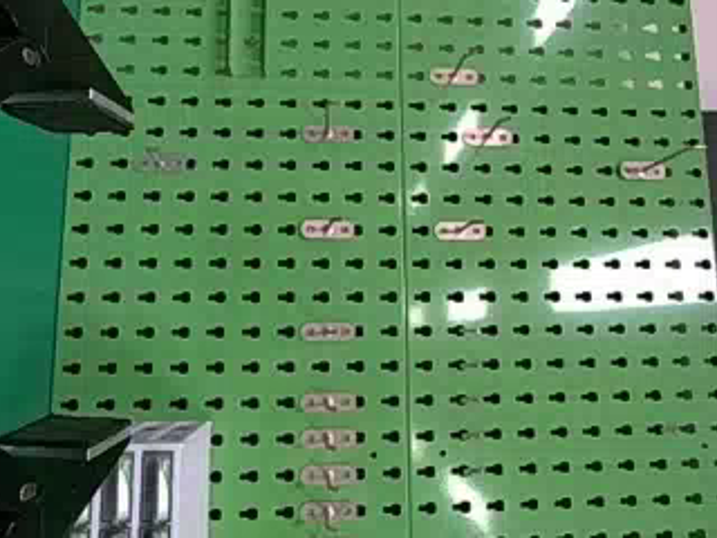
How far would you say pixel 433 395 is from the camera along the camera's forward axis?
704mm

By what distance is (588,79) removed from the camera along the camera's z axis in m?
0.792

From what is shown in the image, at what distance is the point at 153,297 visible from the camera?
714 mm

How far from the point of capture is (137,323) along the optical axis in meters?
0.682

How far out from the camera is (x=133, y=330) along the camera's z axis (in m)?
0.680

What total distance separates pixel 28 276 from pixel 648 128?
943mm

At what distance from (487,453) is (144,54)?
0.791 m

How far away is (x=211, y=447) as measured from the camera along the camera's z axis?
2.177 ft

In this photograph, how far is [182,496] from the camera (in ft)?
1.741

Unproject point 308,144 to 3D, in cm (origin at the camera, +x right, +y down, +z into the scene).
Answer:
(-7.7, -18.9, 73.8)

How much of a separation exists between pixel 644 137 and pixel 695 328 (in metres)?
0.312

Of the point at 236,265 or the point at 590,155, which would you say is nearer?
the point at 236,265

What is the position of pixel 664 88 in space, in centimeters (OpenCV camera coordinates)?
(50.3, -29.7, 80.3)

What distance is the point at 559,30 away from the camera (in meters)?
0.800

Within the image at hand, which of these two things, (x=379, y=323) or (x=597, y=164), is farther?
(x=597, y=164)

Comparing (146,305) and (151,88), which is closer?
(146,305)

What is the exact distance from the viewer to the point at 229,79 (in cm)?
74.2

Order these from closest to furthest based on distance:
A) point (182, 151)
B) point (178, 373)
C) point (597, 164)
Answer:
1. point (178, 373)
2. point (182, 151)
3. point (597, 164)

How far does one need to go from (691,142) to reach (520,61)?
306 millimetres

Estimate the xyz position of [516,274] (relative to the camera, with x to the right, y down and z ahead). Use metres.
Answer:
(0.240, 0.009, 0.739)

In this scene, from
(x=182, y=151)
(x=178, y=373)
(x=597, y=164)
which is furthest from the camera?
(x=597, y=164)

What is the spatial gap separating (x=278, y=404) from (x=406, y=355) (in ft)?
0.658

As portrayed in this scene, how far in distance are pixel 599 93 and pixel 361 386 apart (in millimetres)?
604
